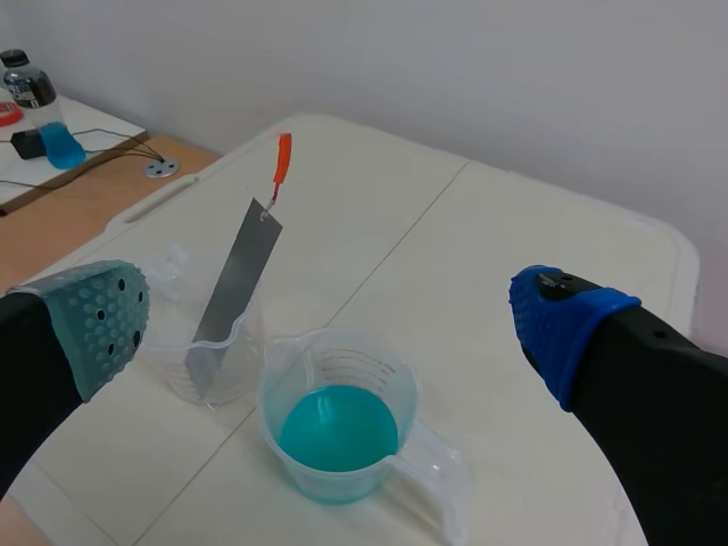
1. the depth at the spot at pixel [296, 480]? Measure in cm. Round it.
29
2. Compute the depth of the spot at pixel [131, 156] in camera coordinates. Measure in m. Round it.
0.97
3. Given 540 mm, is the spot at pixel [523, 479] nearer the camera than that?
Yes.
